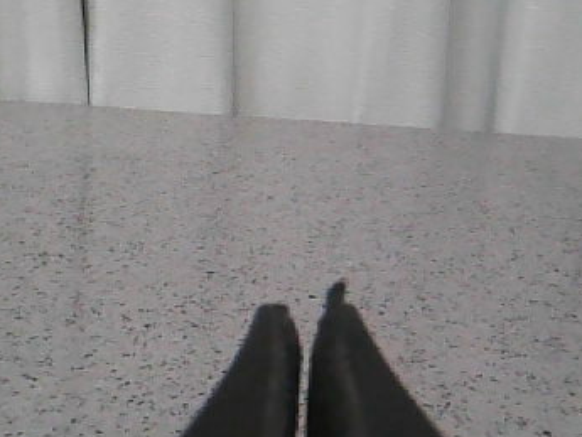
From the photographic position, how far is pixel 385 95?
0.62 m

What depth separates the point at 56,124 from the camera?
0.58 meters

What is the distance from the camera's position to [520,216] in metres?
0.48

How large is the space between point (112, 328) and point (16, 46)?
349 mm

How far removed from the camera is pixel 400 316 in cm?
36.2

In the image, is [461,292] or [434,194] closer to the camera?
[461,292]

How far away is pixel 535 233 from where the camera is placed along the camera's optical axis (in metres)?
0.46

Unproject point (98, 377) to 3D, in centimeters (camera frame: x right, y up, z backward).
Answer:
(-6.9, -5.6, -30.9)

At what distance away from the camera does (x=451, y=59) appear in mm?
634

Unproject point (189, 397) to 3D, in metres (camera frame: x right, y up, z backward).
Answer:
(-0.035, -0.062, -0.301)

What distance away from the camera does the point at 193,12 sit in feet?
1.95

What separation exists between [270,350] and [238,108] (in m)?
0.57

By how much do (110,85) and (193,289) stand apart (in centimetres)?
29.3

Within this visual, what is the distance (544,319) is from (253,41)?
0.35 metres

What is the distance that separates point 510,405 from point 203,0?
388mm

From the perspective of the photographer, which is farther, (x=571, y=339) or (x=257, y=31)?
(x=257, y=31)

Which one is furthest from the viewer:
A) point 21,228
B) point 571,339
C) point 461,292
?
point 21,228

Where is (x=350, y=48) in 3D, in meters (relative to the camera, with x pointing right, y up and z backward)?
(0.044, 0.127, -0.609)

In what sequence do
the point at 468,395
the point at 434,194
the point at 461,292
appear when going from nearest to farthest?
the point at 468,395 → the point at 461,292 → the point at 434,194

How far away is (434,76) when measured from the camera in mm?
617

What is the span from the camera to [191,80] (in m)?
0.61

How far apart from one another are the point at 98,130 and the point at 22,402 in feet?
1.00

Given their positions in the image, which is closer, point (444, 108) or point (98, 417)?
point (98, 417)
